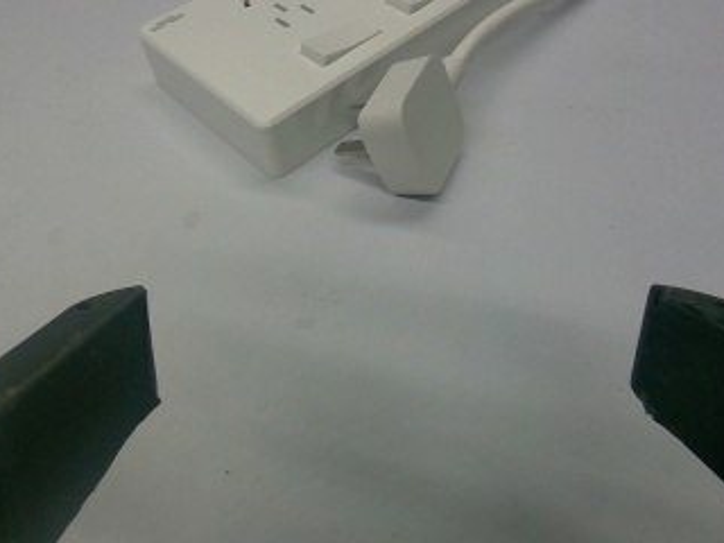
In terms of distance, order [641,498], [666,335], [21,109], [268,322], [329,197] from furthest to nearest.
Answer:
[21,109], [329,197], [268,322], [641,498], [666,335]

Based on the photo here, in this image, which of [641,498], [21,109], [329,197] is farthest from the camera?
[21,109]

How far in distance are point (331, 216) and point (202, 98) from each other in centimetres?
6.8

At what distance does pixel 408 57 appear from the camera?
0.618 ft

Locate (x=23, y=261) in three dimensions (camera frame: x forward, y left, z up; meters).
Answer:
(0.161, 0.114, 0.003)

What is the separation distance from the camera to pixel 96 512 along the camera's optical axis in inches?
4.68

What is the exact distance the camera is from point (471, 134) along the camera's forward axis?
0.618ft

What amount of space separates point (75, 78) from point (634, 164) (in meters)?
0.23

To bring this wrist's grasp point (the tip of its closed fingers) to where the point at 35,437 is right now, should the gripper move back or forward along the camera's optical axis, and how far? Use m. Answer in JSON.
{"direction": "back", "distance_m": 0.052}

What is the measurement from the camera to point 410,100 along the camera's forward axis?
0.483 feet

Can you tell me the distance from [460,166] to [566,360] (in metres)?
0.08

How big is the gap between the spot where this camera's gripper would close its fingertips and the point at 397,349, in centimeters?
3.3

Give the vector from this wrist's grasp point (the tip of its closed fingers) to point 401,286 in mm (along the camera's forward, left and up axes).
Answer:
(40, -7, 2)

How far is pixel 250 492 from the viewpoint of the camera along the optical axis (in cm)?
12.1

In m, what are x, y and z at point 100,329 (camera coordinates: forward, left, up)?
(0.072, 0.039, -0.009)

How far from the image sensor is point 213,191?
176 millimetres

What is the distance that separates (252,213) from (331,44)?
6.9 cm

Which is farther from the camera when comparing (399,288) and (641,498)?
(399,288)

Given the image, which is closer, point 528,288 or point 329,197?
point 528,288

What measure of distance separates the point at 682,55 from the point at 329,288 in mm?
185

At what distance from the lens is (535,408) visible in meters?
0.13

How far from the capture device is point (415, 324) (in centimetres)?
14.5

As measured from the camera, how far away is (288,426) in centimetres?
13.0

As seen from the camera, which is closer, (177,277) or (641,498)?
(641,498)

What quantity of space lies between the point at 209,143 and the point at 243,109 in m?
0.03

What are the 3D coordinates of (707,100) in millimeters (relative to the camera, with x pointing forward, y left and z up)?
(195, -134, 67)

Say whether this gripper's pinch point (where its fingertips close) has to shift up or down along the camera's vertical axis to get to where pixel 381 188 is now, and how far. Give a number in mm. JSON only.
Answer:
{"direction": "up", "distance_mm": 36}
